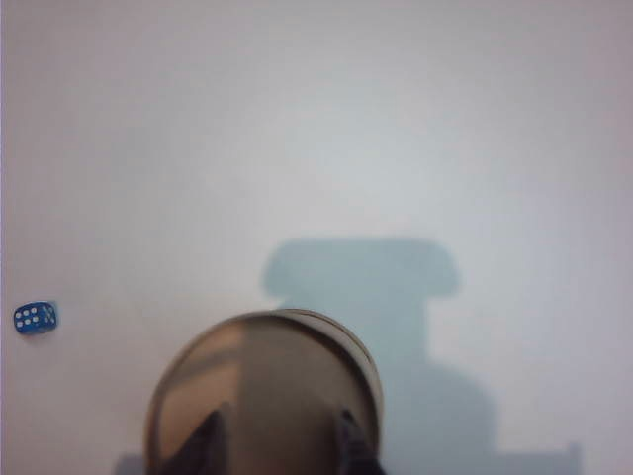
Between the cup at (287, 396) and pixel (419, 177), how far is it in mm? 141 millimeters
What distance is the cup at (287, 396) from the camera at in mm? 103 millimeters
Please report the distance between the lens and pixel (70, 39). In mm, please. 237 millimeters
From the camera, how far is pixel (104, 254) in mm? 207 millimeters
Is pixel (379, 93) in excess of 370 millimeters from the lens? no
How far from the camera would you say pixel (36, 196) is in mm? 215 millimeters
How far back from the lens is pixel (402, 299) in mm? 201 millimeters
